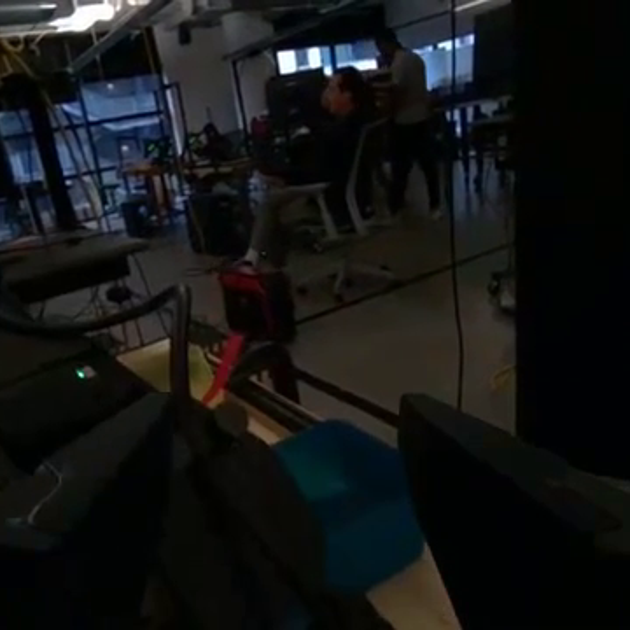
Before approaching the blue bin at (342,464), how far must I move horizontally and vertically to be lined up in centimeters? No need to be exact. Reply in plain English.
Relative to where the gripper currently aims, the blue bin lies 8 centimetres right and 24 centimetres down.
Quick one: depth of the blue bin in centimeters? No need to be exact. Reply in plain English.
Looking through the camera, the blue bin is about 50 centimetres away.
